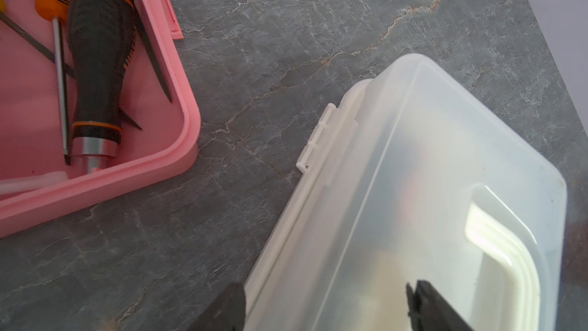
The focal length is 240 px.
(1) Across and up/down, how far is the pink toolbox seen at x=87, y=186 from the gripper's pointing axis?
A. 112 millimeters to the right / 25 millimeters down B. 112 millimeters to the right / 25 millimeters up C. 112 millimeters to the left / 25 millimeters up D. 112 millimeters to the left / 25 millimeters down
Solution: C. 112 millimeters to the left / 25 millimeters up
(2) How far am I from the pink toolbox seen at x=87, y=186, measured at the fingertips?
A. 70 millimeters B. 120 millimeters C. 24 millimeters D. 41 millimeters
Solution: B. 120 millimeters
